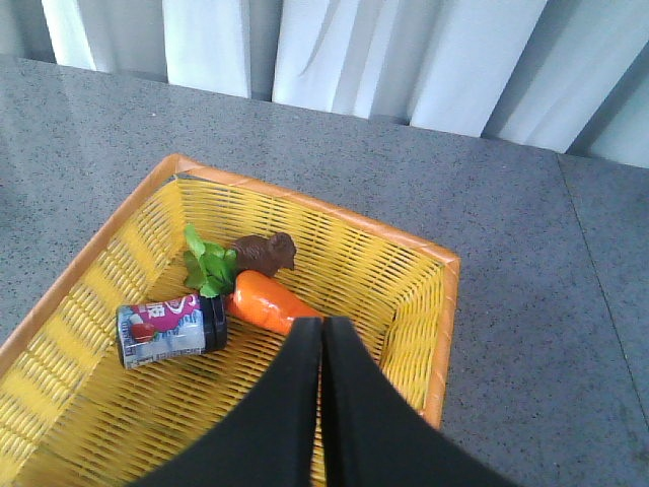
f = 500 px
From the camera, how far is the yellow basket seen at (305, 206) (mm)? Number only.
457
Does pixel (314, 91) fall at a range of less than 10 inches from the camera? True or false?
False
